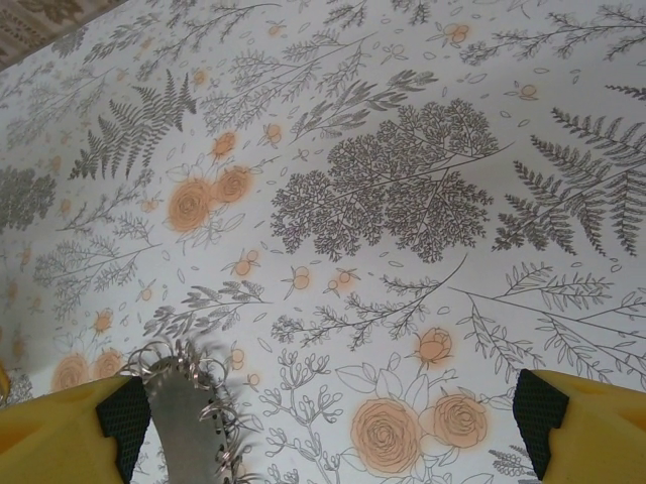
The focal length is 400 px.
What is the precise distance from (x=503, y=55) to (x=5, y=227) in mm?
485

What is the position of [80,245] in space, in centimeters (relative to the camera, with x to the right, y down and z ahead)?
(-22.3, 0.3, 35.4)

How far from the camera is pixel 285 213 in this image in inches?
11.00

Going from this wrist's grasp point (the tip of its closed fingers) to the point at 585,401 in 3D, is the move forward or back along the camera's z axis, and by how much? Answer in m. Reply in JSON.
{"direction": "back", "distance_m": 0.022}

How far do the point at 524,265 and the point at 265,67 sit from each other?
0.814 ft

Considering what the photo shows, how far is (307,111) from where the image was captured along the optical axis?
29.5cm

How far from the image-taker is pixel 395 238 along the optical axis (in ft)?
0.800

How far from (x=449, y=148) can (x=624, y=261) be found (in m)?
0.111

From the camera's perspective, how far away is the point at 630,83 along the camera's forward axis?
216 millimetres

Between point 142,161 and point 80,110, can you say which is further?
point 80,110

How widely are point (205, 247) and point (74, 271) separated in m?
0.144

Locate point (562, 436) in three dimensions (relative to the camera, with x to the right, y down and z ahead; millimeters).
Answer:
(46, 38, 76)

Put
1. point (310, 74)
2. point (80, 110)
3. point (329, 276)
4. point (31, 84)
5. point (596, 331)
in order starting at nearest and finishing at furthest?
point (596, 331)
point (329, 276)
point (310, 74)
point (80, 110)
point (31, 84)

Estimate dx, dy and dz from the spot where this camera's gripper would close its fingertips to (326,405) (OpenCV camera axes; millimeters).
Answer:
(-1, 62, 140)

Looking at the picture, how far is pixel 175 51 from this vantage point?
1.225ft

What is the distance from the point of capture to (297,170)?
28.5cm

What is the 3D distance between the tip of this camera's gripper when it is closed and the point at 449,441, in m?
0.145

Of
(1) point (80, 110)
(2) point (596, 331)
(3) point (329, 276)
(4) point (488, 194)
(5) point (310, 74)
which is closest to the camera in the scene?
(2) point (596, 331)

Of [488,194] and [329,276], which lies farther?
[329,276]

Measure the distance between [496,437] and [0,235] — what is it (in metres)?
0.484

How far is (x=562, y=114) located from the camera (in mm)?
225

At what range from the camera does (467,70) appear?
0.835 ft

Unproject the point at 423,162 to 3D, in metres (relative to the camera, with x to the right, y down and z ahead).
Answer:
(0.062, -0.050, 0.250)

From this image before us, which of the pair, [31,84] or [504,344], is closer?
[504,344]

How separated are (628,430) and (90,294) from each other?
1.206 ft

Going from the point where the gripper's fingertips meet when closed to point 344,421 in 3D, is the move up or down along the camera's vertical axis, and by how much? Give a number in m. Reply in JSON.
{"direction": "down", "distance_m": 0.069}

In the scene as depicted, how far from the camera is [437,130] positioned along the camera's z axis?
251 millimetres
